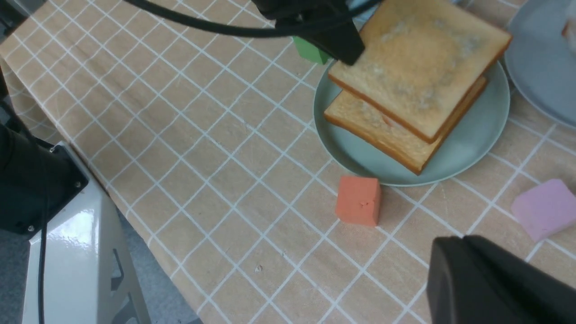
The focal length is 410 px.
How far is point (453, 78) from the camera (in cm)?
36.9
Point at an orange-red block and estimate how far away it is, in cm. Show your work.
Position in the image: (358, 190)
Edges: (356, 223), (360, 177)
Size in pixels = sqrt((360 - 356)**2 + (223 - 177)**2) = 46 px
Physical size ~ 4.3 cm
Distance = focal length * physical size / size in pixels = 410 * 4.3 / 46 = 38.3 cm
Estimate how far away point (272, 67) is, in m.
0.494
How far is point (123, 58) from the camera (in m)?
0.571
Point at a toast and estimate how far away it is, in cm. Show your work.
Position in the image: (434, 46)
Edges: (370, 19), (466, 92)
Size in pixels = sqrt((466 - 370)**2 + (92 - 19)**2) = 121 px
Physical size ~ 11.6 cm
Distance = focal length * physical size / size in pixels = 410 * 11.6 / 121 = 39.3 cm
